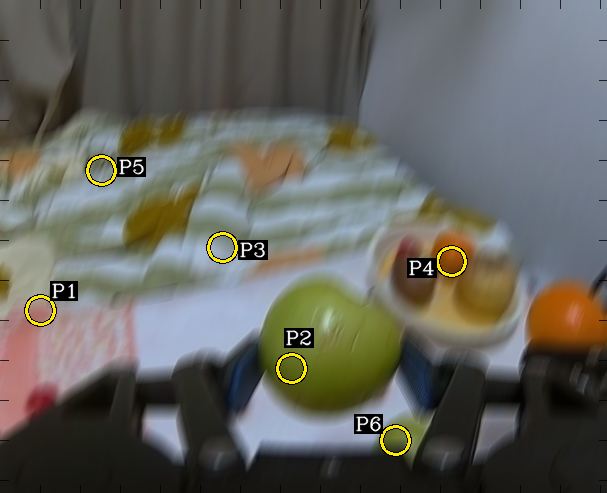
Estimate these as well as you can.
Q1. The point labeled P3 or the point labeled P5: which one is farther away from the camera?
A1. the point labeled P5

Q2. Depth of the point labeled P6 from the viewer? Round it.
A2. around 25 cm

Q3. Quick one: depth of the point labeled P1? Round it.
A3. around 37 cm

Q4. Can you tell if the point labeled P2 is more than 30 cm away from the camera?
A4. no

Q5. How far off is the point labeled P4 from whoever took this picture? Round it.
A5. around 44 cm

